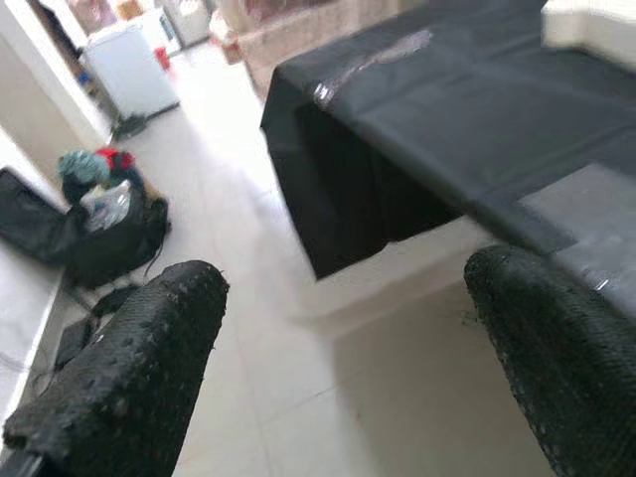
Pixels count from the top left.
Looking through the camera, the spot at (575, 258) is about 8 inches away.
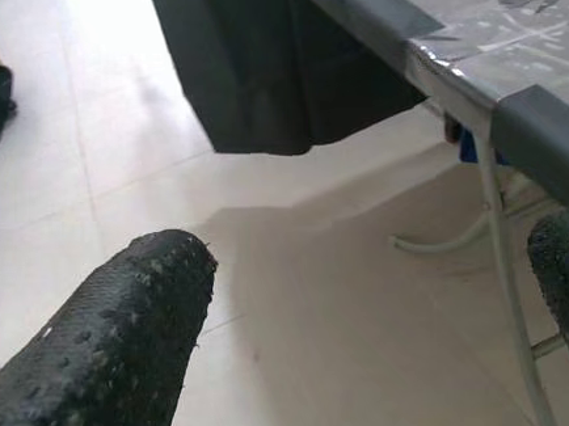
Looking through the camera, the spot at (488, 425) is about 30 inches away.
